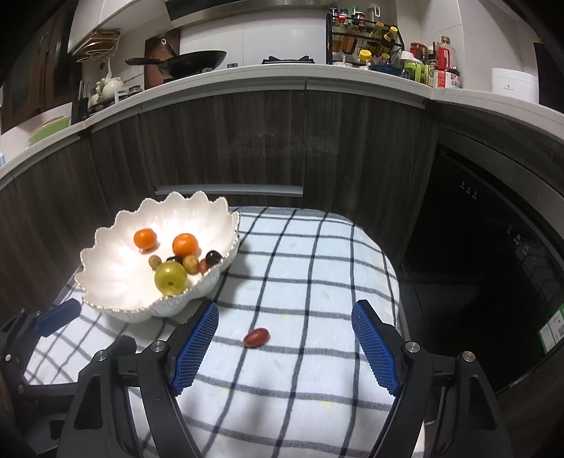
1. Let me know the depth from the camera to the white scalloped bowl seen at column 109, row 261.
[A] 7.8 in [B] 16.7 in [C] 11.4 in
C
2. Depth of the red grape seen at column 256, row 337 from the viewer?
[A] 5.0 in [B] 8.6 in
B
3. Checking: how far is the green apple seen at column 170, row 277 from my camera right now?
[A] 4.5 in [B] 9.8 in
B
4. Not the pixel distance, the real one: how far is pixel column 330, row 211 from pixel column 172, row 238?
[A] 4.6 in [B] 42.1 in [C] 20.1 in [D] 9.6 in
C
